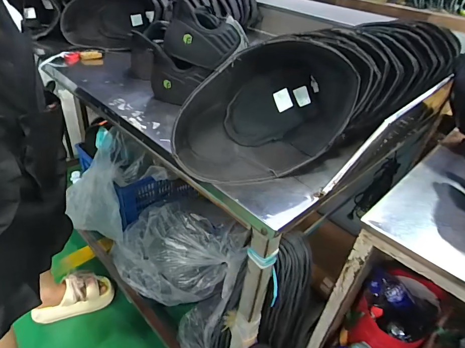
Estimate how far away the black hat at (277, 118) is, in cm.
47.6
